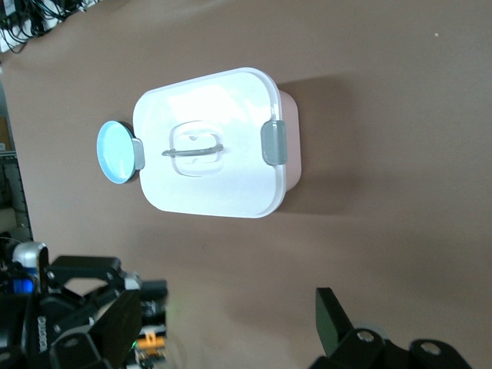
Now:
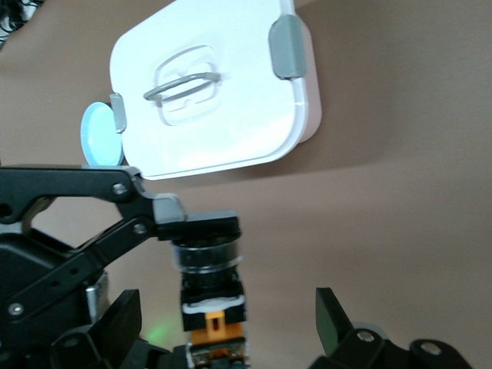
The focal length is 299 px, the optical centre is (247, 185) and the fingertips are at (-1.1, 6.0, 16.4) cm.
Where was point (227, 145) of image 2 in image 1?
[224, 200]
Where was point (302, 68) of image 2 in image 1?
[283, 159]
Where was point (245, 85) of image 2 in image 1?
[241, 160]
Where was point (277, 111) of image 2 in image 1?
[263, 186]
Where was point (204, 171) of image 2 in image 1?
[206, 214]
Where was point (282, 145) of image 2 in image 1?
[265, 209]
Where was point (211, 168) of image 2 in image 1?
[211, 213]
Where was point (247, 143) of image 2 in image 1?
[239, 202]
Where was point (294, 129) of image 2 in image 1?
[275, 199]
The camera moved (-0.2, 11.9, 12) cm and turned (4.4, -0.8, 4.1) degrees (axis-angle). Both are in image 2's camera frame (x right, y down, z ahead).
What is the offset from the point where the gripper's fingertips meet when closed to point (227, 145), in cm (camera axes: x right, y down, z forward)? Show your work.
Same point in image 1: (224, 200)
Lens distortion: small
With the camera's turn undone = (224, 200) rotated by (-4.4, 0.8, -4.1) degrees = (230, 225)
Shift in y = 225 − 145 = 80 px
Pixels from centre = 225 − 185 = 40 px
Depth = (focal length × move down − pixels from centre × move ahead) ÷ shift = (299 × 11.9 − 40 × 12) ÷ 80 = (3558.1 − 480) ÷ 80 = 3078.1 ÷ 80 = 38.5 cm
Right of the camera = (x − centre x) × depth ÷ focal length = (227 − 247) × 38.5 ÷ 299 = -2.6 cm
Down from the camera = (y − centre y) × depth ÷ focal length = (145 − 185) × 38.5 ÷ 299 = -5.2 cm
Offset = (right, down, depth) − fingertips = (-2.6, -5.2, 38.5) − (-1.1, 6.0, 16.4) = (-1.5, -11.2, 22.1) cm
Between the fingers? no
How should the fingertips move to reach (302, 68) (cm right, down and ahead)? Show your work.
Same point in image 1: (283, 159)
Lens distortion: small
With the camera's turn undone = (283, 159) rotated by (-4.4, 0.8, -4.1) degrees = (286, 179)
Shift in y = 179 − 68 = 111 px
Pixels from centre = 179 − 185 = -6 px
Depth = (focal length × move down − pixels from centre × move ahead) ÷ shift = (299 × 11.9 − (-6) × 12) ÷ 111 = (3558.1 − (-72)) ÷ 111 = 3630.1 ÷ 111 = 32.7 cm
Right of the camera = (x − centre x) × depth ÷ focal length = (302 − 247) × 32.7 ÷ 299 = 6.0 cm
Down from the camera = (y − centre y) × depth ÷ focal length = (68 − 185) × 32.7 ÷ 299 = -12.8 cm
Offset = (right, down, depth) − fingertips = (6.0, -12.8, 32.7) − (-1.1, 6.0, 16.4) = (7.1, -18.8, 16.3) cm
Between the fingers? no
